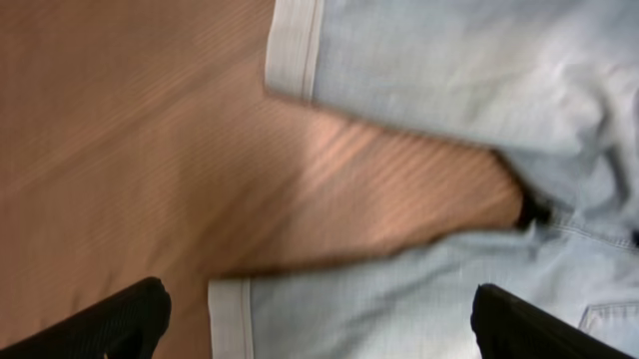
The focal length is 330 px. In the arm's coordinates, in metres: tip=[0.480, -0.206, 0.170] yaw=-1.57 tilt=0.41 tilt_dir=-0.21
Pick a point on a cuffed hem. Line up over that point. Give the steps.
Cuffed hem: at (294, 36)
Spot straight below the gripper: (300, 208)
Gap right in the image ≈ -0.006 m
Gap up in the image ≈ 0.138 m
Image right, in the arm's axes = (cos(yaw), sin(yaw)) = (cos(-1.57), sin(-1.57)) = (0.001, -1.000)
Image up, in the arm's axes = (-sin(yaw), cos(yaw)) = (1.000, 0.001)
Move = gap right * image right + gap up * image up = -0.006 * (0.001, -1.000) + 0.138 * (1.000, 0.001) = (0.138, 0.006) m
Goal = tip + move = (0.480, -0.206) + (0.138, 0.006) = (0.618, -0.200) m
Length of the move = sqrt(0.138^2 + 0.006^2) = 0.138 m
Lined up to begin with (within 0.02 m)? 0.138 >= 0.02, so no
